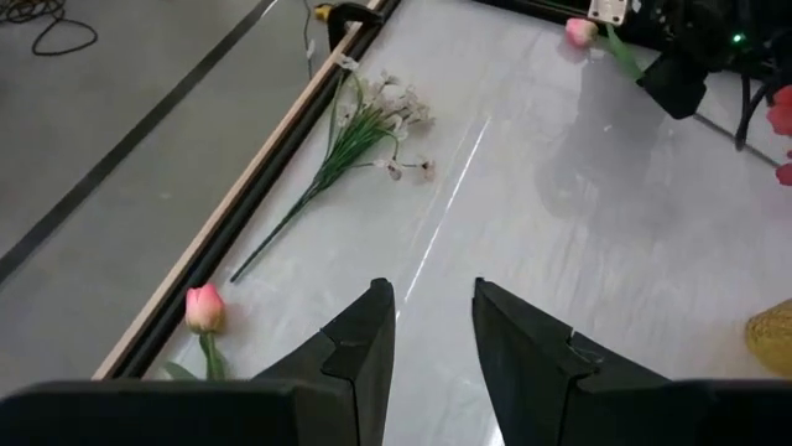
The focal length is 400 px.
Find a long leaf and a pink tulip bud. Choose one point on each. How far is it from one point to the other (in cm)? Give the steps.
Long leaf: at (175, 367), depth ≈ 36.4 cm
Pink tulip bud: at (204, 315), depth ≈ 36.1 cm
Gap across the image ≈ 5.6 cm
Depth gap = 36.4 − 36.1 = 0.3 cm
Distance = √(gap across the image² + depth gap²) = √(5.6² + 0.3²) = 5.6 cm
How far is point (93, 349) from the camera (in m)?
1.21
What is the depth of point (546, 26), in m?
0.60
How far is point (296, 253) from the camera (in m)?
0.42
